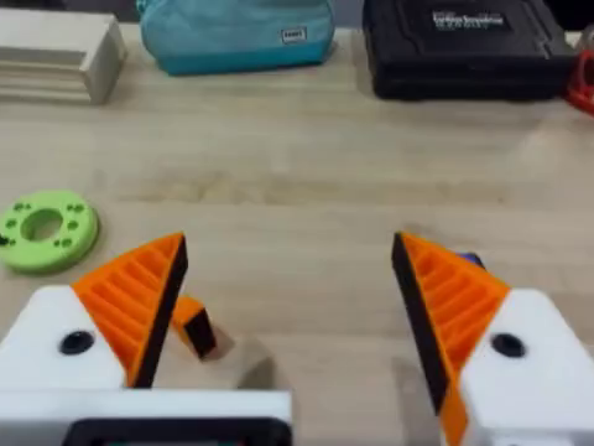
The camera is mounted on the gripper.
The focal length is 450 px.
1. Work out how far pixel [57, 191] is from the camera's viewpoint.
Pixel [57, 191] sits about 43.4 cm away.
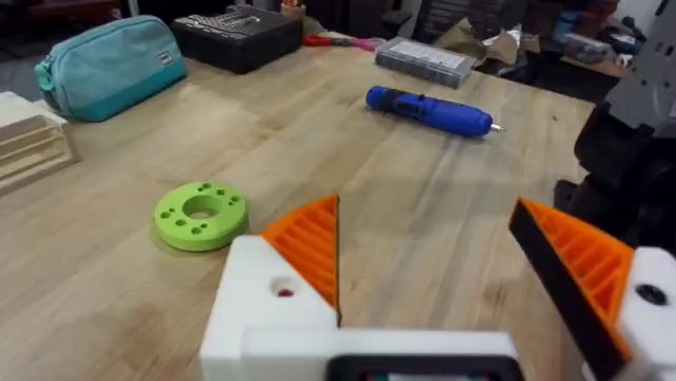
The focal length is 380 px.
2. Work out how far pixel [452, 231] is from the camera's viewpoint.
Pixel [452, 231] sits about 43.5 cm away.
